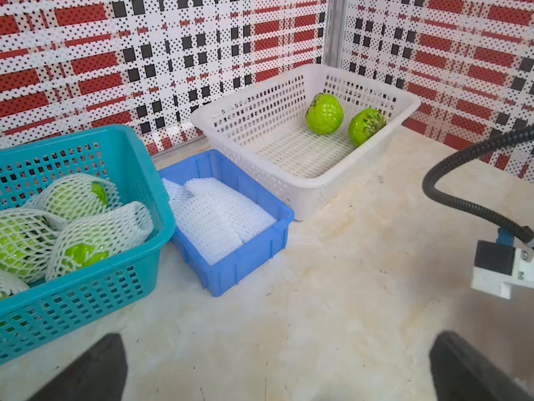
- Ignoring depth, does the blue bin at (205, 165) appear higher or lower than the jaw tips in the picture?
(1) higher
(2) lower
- 1
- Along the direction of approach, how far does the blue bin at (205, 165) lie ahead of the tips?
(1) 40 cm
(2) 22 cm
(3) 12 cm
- 1
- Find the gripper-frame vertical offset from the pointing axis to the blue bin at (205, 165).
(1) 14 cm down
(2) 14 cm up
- 1
